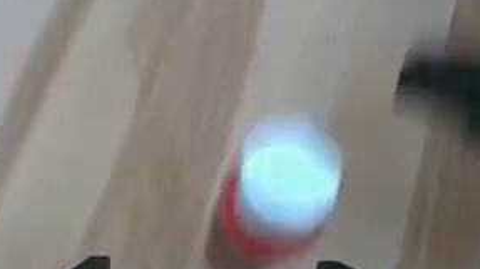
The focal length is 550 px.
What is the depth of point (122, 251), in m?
0.241
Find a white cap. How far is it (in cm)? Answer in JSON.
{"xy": [291, 157], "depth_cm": 14.9}
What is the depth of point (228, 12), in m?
0.280
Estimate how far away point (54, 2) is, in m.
0.284
